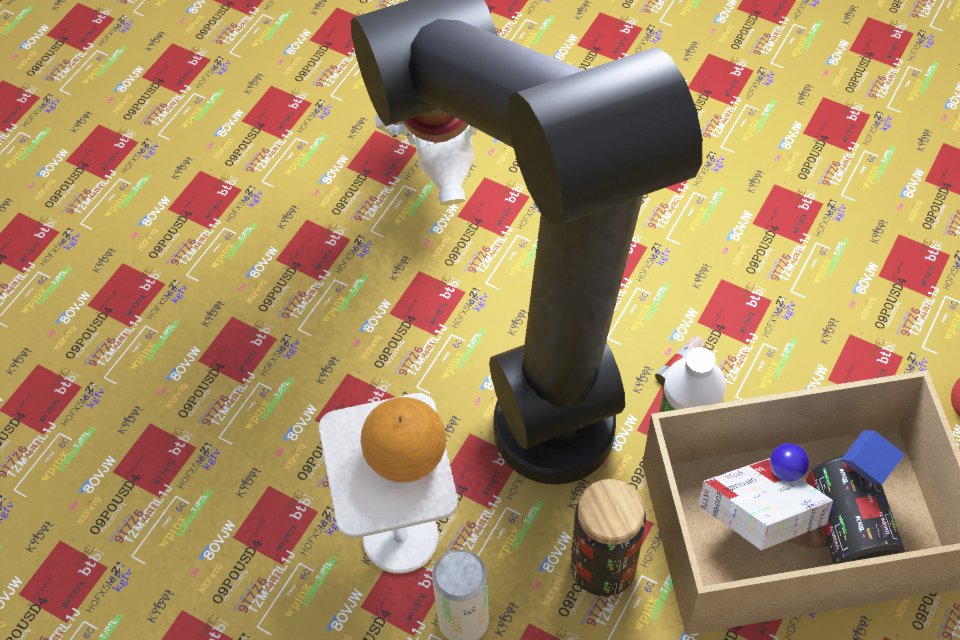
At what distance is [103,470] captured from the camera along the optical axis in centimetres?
154.0

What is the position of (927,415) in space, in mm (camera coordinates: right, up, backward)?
(476, -101, -1451)

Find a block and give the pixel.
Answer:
(872, 457)

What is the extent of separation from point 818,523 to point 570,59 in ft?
2.46

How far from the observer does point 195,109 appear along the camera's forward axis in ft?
5.98

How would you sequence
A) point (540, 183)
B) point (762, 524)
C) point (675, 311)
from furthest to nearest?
1. point (675, 311)
2. point (762, 524)
3. point (540, 183)

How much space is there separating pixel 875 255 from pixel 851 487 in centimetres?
37.0

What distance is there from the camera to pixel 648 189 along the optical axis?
1.02 m

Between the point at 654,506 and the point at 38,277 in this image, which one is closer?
the point at 654,506

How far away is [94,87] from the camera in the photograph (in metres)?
1.85

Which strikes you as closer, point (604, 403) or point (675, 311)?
point (604, 403)

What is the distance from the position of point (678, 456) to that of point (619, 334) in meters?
0.18

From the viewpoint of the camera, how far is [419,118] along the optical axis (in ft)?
4.59

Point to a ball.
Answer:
(789,462)

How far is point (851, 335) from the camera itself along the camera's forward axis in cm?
161.2

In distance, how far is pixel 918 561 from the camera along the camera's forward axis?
134.9cm

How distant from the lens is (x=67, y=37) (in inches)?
74.70

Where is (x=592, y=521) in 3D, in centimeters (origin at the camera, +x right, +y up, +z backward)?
(11.0, -19.6, -133.0)

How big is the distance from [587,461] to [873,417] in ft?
1.05
